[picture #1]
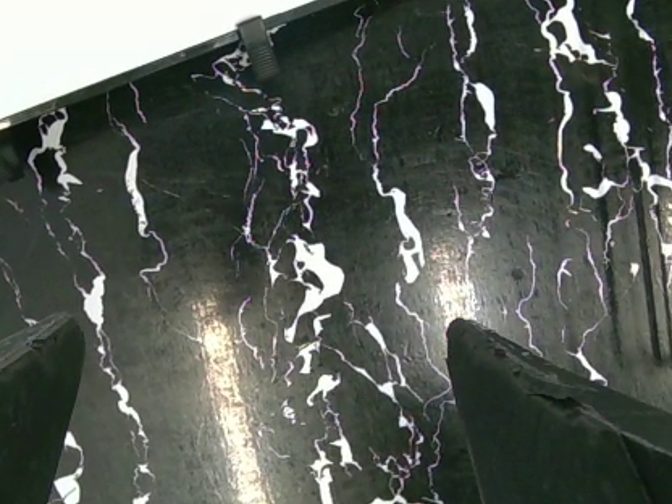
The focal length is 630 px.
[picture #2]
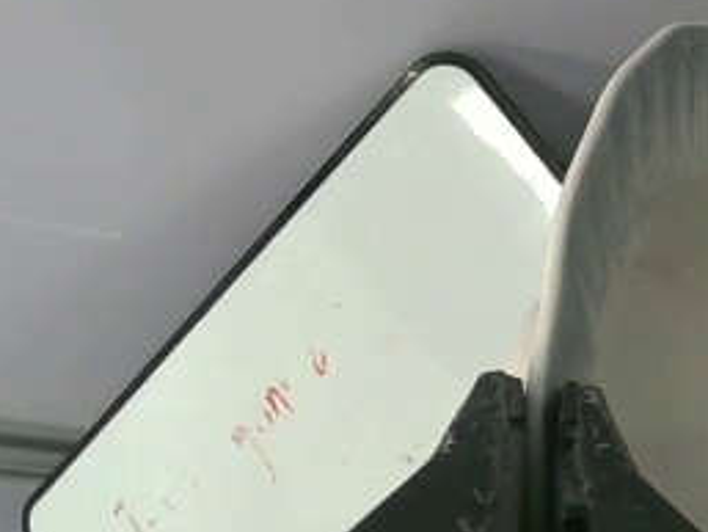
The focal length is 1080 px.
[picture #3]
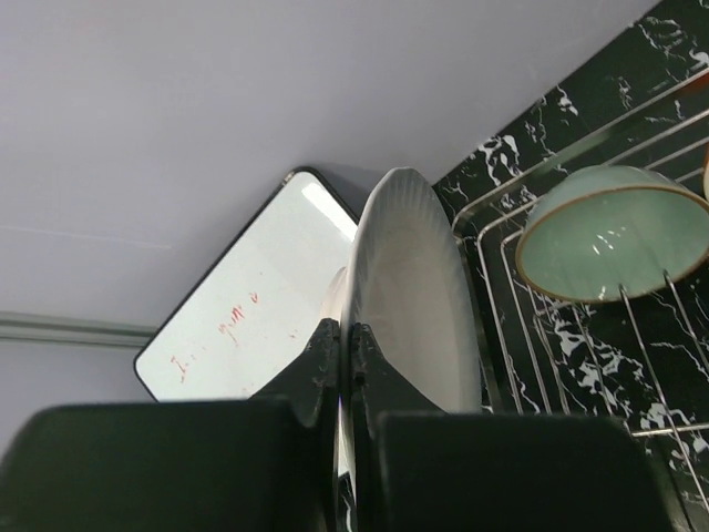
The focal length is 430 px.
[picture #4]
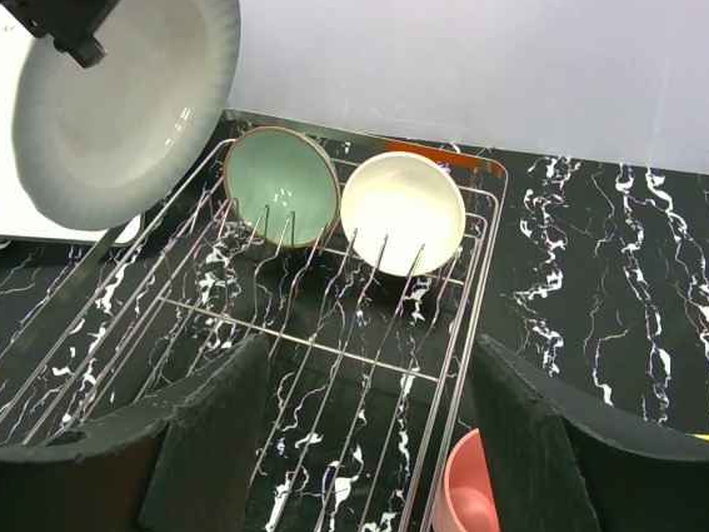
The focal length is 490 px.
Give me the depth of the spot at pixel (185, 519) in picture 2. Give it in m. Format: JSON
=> {"result_m": 0.611}
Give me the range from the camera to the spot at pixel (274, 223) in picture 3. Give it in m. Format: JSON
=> {"result_m": 0.481}
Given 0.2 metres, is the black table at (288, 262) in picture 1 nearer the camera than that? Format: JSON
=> {"result": false}
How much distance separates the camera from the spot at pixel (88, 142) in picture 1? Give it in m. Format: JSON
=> {"result_m": 0.340}
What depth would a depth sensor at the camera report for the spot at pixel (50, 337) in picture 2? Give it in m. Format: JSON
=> {"result_m": 0.653}
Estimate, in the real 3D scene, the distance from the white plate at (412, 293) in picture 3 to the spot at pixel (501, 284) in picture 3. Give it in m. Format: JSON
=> {"result_m": 0.249}
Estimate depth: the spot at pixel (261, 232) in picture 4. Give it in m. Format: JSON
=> {"result_m": 0.504}
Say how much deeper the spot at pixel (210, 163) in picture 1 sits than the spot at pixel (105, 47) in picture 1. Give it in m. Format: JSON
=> {"result_m": 0.052}
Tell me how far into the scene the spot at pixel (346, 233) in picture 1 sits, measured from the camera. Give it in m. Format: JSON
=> {"result_m": 0.351}
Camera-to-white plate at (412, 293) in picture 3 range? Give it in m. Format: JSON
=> {"result_m": 0.226}
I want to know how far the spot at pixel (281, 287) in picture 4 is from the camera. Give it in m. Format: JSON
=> {"result_m": 0.511}
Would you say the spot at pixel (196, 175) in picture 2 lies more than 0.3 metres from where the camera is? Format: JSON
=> {"result": true}
